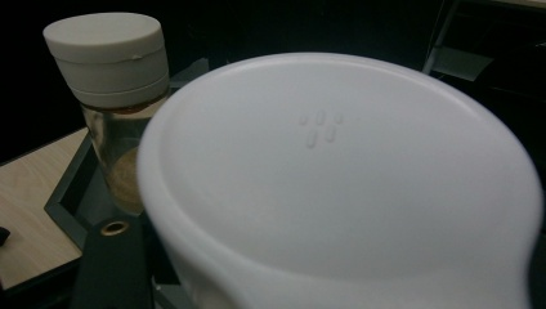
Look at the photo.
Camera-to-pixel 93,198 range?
0.218 meters.

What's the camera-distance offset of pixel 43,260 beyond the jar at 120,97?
0.160 meters.

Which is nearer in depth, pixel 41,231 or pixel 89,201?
Pixel 89,201.

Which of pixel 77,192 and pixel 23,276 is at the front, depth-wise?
Pixel 77,192.

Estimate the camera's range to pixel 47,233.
0.343 meters.

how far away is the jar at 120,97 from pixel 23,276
0.286 meters.

